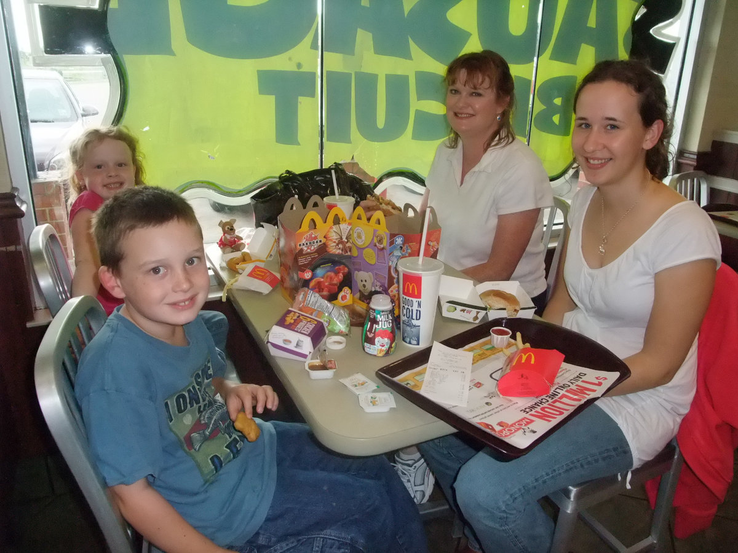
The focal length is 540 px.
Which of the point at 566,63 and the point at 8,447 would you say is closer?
the point at 8,447

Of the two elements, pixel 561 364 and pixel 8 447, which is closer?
pixel 561 364

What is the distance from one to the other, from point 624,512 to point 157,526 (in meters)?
1.58

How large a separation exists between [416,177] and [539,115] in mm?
782

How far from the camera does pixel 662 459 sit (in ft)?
4.22

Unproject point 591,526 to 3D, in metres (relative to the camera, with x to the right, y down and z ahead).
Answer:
(0.68, 0.76, 1.64)

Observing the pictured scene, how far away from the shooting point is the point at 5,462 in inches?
69.1

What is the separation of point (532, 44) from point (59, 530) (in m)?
2.84

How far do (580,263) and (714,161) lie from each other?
2.42 meters

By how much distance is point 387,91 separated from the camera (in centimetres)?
242

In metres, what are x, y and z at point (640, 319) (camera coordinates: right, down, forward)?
(0.65, 0.10, 1.29)

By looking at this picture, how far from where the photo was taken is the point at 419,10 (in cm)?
236

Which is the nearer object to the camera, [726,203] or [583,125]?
[583,125]

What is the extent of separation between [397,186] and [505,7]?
3.19 feet

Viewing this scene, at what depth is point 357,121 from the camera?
2410 millimetres

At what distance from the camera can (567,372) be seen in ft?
3.63

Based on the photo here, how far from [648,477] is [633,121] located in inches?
33.4

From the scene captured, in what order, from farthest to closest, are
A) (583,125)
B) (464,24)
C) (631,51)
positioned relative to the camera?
(631,51)
(464,24)
(583,125)

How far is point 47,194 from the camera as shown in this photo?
2006 mm

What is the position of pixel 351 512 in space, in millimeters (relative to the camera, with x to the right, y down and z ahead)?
(-34, 463, 1056)

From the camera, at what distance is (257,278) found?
151cm

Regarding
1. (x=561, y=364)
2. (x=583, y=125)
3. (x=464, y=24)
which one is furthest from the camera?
(x=464, y=24)

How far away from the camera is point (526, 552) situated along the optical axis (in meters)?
1.18
